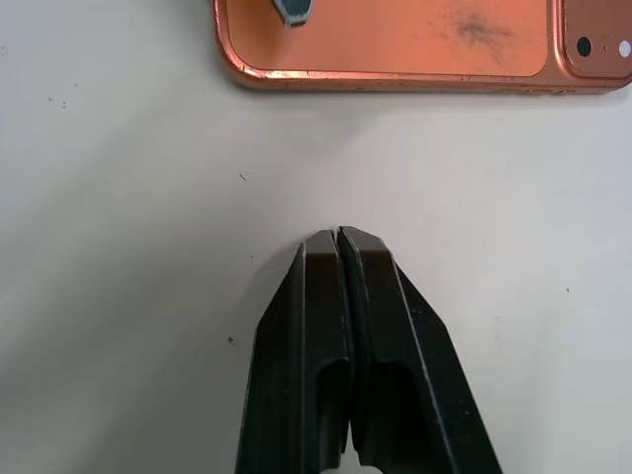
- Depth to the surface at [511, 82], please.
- 4.6 inches.
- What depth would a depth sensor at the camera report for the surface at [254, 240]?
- 3.8 inches.
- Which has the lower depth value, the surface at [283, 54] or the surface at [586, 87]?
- The surface at [283, 54].
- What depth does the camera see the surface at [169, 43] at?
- 3.7 inches.
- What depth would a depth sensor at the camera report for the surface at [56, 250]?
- 3.4 inches.
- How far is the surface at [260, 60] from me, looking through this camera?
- 3.6 inches.
